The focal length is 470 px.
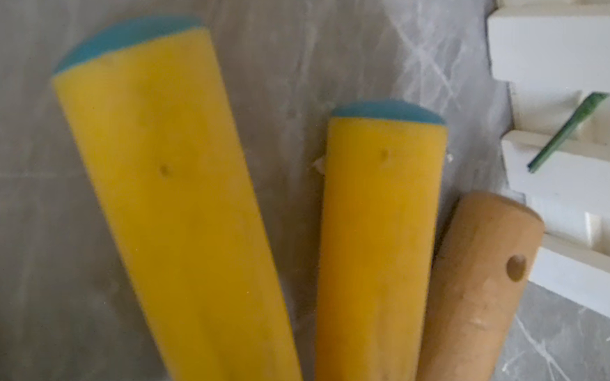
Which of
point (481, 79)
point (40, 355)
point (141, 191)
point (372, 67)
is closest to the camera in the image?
point (141, 191)

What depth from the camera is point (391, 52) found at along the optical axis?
11.9 centimetres

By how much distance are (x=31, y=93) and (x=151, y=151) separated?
0.100 ft

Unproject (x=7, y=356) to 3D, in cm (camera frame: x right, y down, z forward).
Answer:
(-5.6, 2.9, 8.3)

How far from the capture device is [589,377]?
0.761ft

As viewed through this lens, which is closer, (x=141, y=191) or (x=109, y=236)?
(x=141, y=191)

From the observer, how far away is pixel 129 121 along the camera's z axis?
0.061 m

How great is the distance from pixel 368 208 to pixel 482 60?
0.220 ft

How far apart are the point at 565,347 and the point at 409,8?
0.160m

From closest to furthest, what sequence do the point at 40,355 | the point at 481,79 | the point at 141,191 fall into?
the point at 141,191 < the point at 40,355 < the point at 481,79

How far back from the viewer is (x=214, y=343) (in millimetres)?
72

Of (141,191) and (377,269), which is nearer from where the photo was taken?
(141,191)

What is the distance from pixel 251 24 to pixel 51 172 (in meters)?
0.048

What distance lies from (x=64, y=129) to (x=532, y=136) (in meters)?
0.129

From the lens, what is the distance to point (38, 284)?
8.3cm

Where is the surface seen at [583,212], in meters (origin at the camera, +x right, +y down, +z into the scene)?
(0.082, 0.005, 0.150)

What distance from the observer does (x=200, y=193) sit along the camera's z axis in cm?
6.6

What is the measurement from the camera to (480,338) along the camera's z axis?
0.130 m

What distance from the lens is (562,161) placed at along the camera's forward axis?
13.9 centimetres

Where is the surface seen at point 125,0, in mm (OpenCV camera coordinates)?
(-33, -32, 80)

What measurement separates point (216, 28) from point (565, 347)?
195mm

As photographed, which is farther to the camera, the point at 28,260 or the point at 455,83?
the point at 455,83

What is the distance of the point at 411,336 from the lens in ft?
0.348
